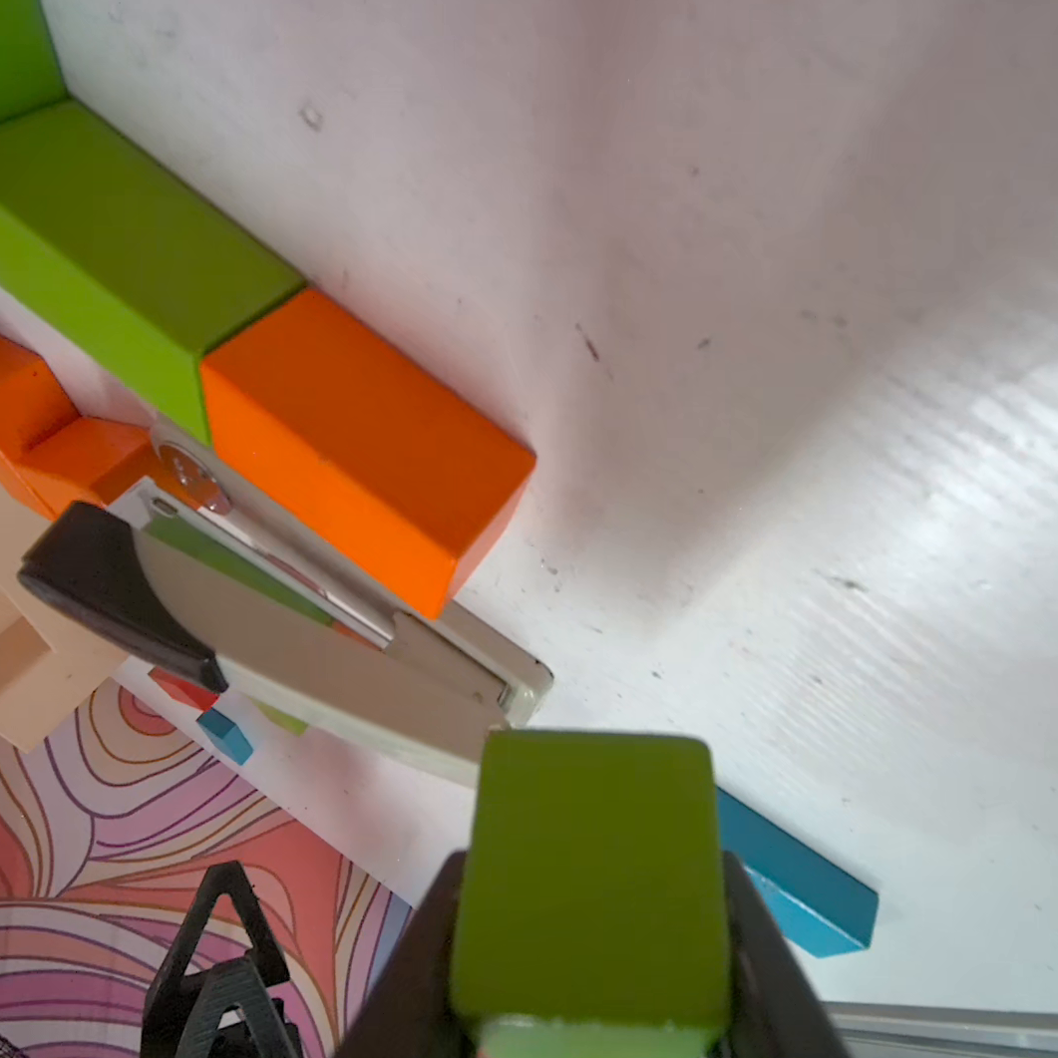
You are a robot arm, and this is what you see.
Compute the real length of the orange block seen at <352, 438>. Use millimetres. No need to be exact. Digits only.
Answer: 62
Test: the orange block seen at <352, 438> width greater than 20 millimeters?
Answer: yes
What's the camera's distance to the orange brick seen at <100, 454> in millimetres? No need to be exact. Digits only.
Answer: 236
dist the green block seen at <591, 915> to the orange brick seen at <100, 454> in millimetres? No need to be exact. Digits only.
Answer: 246
